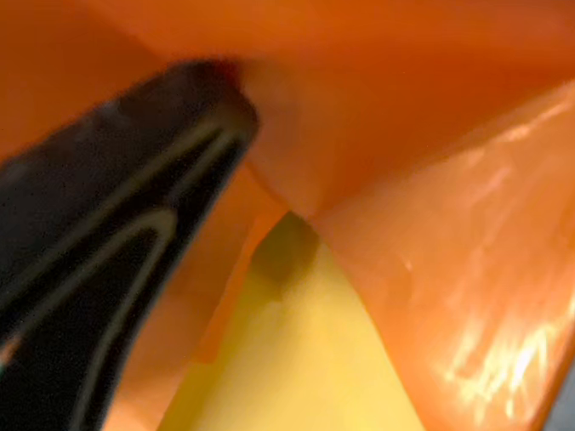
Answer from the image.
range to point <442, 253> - 9.0 centimetres
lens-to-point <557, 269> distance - 7.4 centimetres
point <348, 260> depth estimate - 10.4 centimetres
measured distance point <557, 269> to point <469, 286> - 1.6 centimetres
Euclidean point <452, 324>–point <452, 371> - 0.8 centimetres
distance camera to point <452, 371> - 9.1 centimetres
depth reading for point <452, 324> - 9.0 centimetres
